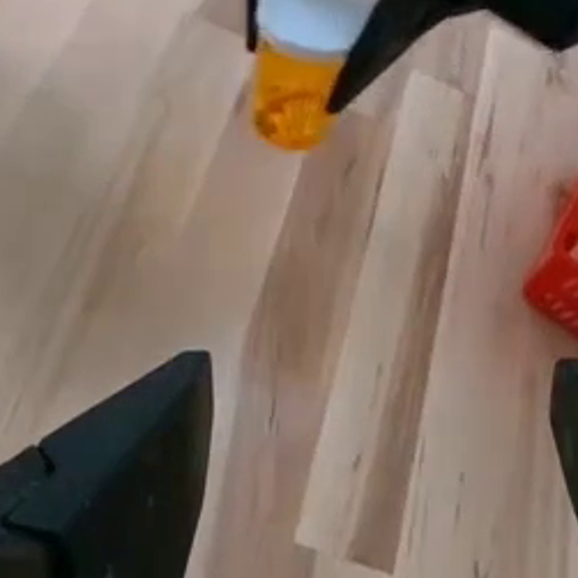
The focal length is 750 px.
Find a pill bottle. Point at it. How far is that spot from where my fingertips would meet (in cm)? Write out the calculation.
Where the fingertips would meet: pixel (394, 398), depth ≈ 11.0 cm
Pill bottle: pixel (312, 10), depth ≈ 29.3 cm
Forward = object depth − fingertip depth = 29.3 − 11.0 = 18.3 cm
Right of the fingertips ≈ -1.5 cm
Down from the fingertips ≈ -12.0 cm
Straight-line distance = √(forward² + right² + down²) = √(18.3² + (-1.5)² + (-12.0)²) = 21.9 cm
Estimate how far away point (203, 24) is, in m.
0.410
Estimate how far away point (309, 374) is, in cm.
33.4
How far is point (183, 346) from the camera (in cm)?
32.1
